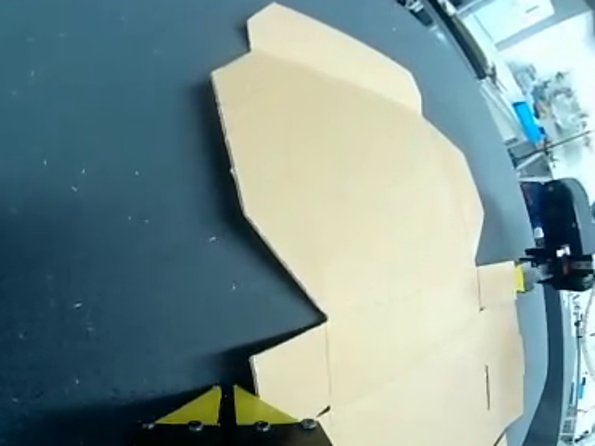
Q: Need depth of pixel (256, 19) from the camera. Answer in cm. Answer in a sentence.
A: It's about 17.6cm away.
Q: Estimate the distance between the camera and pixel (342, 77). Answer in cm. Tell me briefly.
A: Maybe 21.5cm.
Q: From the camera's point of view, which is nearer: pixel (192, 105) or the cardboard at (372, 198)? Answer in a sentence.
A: Pixel (192, 105) is closer.
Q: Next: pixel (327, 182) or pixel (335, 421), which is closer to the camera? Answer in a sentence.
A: Pixel (335, 421) is in front.
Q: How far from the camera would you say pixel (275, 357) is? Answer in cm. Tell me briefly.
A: 11.4cm, roughly.
